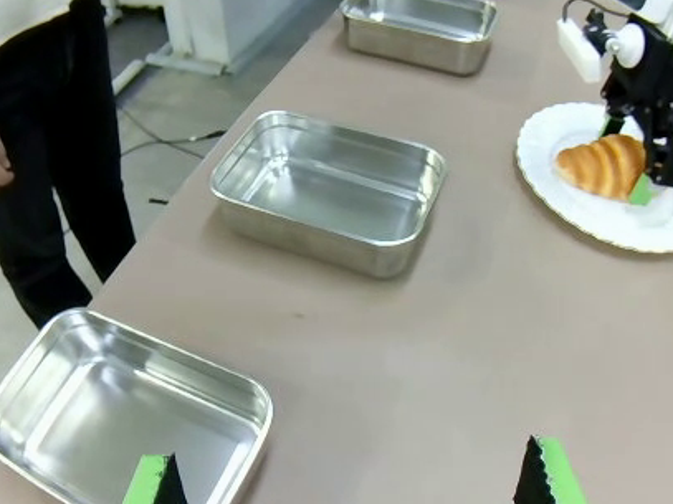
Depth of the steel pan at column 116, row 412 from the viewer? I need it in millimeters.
Estimated at 417 mm.
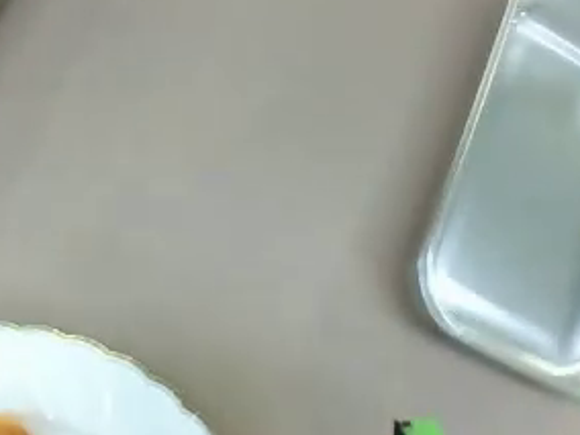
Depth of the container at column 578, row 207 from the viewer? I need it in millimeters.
Estimated at 359 mm.
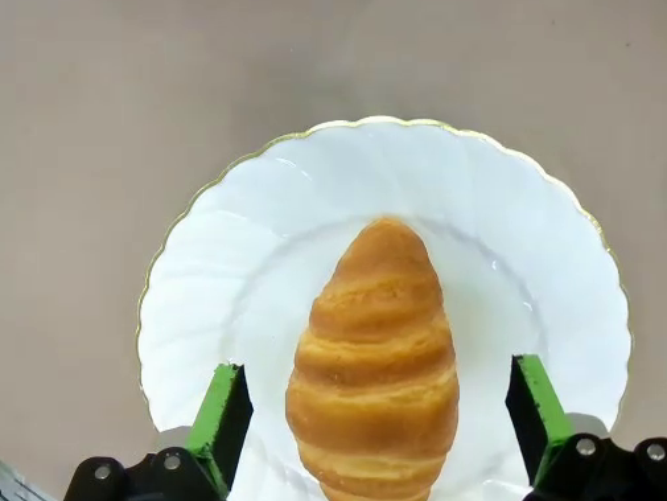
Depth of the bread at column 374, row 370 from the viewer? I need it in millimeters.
Estimated at 165 mm.
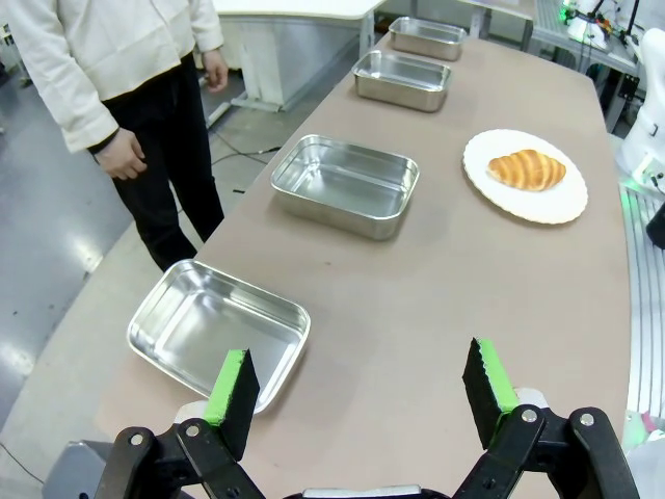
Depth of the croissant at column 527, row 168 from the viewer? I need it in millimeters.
Estimated at 527 mm.
